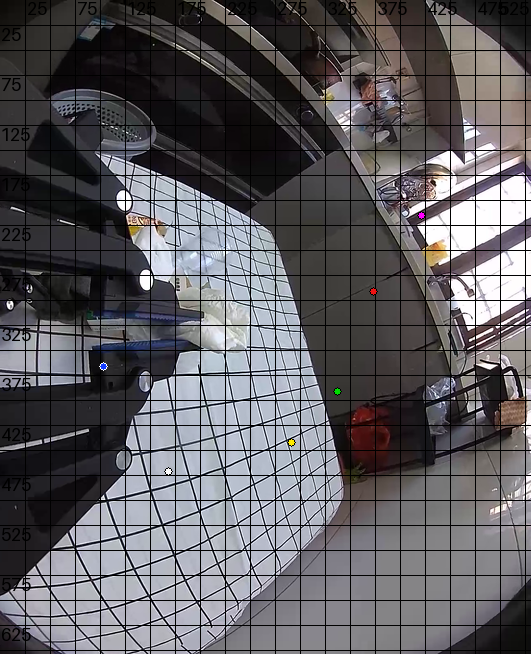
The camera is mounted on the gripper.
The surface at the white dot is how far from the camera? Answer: 8.5 inches.
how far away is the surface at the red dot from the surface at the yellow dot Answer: My estimate is 37.1 inches.
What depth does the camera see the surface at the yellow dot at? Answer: 14.9 inches, roughly.
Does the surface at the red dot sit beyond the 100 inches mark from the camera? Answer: no
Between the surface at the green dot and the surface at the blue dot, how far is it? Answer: Around 47.8 inches, point to point.
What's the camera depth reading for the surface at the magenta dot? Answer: 58.4 inches.
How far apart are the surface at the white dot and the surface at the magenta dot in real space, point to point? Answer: Around 84.6 inches.
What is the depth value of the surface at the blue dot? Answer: It's about 2.5 inches away.
